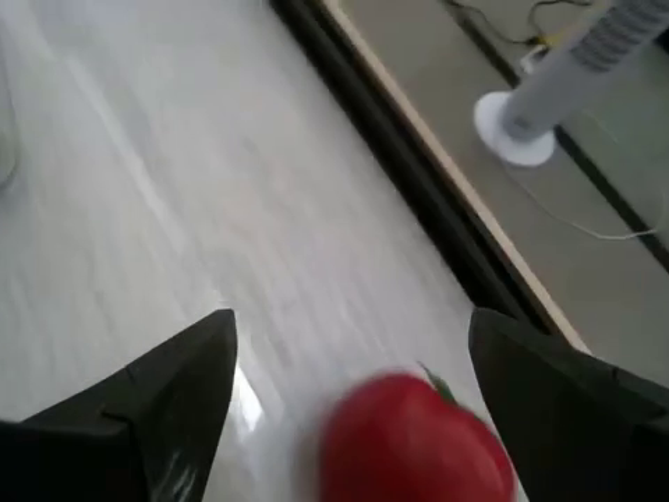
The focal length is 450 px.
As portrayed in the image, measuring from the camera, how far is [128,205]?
0.732 feet

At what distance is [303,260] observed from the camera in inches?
9.34

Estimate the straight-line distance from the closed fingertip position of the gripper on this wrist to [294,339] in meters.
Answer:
0.113

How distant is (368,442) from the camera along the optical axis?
0.152 meters

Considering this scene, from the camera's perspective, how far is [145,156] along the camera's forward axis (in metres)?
0.238

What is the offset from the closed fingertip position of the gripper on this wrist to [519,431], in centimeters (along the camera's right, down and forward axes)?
(3.1, 1.5, -2.2)

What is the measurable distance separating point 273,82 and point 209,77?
40 mm

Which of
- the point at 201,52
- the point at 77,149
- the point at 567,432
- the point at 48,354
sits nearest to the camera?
the point at 567,432

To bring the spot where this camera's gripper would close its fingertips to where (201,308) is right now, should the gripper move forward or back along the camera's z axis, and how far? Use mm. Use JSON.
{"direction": "forward", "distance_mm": 101}

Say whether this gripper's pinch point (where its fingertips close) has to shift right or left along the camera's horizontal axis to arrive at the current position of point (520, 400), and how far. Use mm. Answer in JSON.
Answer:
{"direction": "right", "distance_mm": 31}

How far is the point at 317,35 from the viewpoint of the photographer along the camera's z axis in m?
0.305

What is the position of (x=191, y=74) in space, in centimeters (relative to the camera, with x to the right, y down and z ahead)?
(-8.8, -10.8, 27.1)

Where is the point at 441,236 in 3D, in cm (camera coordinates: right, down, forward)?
(6.2, -0.9, 27.1)

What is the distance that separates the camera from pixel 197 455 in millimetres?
79

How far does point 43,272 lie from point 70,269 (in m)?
0.011

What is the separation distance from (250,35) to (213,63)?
0.123ft

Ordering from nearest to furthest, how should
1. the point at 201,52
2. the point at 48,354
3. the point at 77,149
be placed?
the point at 48,354, the point at 77,149, the point at 201,52

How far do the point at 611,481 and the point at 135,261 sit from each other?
0.659 feet

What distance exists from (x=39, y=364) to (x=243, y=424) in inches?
3.52

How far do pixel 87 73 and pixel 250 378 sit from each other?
19.8cm

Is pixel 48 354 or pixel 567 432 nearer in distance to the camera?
pixel 567 432

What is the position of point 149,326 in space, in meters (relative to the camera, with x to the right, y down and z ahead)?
(-0.084, 0.035, 0.200)

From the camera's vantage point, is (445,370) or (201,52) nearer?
(445,370)

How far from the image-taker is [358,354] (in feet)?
0.729

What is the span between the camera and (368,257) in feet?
0.815

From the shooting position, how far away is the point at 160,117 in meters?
0.252

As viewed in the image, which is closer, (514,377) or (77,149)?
(514,377)
